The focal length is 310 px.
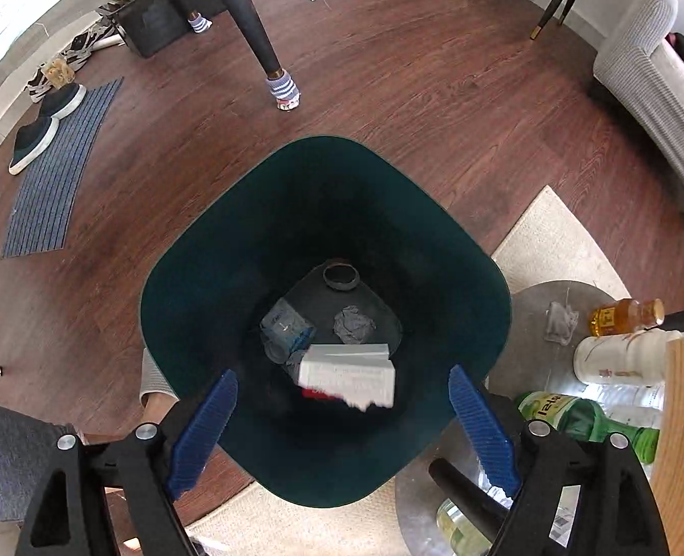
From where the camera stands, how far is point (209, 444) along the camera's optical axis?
0.080 m

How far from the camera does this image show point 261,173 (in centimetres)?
22.3

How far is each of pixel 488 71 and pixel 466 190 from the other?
0.417 meters

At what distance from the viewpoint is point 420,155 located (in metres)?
0.544

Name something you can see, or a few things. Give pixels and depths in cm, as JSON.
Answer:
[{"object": "dark green bin", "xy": [221, 263], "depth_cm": 27.4}]

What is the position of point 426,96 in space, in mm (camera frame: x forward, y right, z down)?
(582, 185, -400)

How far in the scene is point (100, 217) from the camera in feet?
1.718

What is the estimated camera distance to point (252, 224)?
0.885ft

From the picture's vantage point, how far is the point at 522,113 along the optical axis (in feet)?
1.907

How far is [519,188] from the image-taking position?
532mm

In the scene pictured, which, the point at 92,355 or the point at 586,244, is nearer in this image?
the point at 92,355

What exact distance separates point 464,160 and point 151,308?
0.570 meters

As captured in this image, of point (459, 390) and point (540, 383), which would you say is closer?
point (459, 390)

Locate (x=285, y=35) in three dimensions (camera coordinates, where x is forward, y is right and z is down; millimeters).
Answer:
(641, -152, -654)

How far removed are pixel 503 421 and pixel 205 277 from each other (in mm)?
263

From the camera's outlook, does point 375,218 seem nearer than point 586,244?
Yes

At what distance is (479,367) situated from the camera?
0.196m

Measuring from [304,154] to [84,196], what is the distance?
2.191 ft
